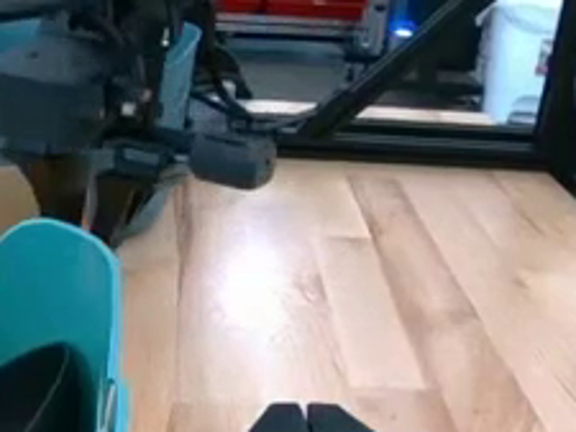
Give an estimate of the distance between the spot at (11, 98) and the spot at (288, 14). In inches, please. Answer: Estimated: 167.1 in.
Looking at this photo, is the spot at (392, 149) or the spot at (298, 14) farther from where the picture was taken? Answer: the spot at (298, 14)
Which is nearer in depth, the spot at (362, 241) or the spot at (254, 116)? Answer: The spot at (362, 241) is the nearer one.
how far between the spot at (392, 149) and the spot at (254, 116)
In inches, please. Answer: Close to 5.2 in.
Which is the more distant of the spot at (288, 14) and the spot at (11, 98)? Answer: The spot at (288, 14) is deeper.
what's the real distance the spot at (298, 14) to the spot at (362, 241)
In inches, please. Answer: Around 157.5 in.
